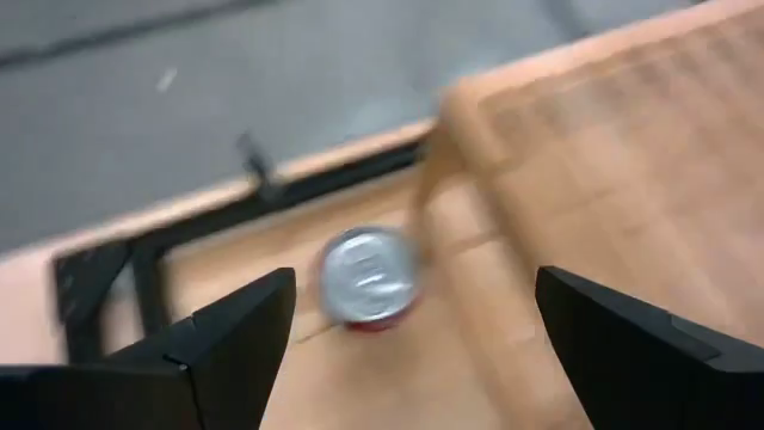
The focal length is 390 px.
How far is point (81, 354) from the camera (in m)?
0.289
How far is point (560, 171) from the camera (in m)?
0.193
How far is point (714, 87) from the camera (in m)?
0.218
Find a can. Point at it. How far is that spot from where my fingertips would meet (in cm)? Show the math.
Where the fingertips would meet: at (420, 285), depth ≈ 11.0 cm
Can: at (369, 277), depth ≈ 21.4 cm
Ahead = object depth − fingertip depth = 21.4 − 11.0 = 10.4 cm
Right of the fingertips ≈ -1.8 cm
Down from the fingertips ≈ 1.4 cm
Distance = √(ahead² + right² + down²) = √(10.4² + (-1.8)² + 1.4²) = 10.6 cm
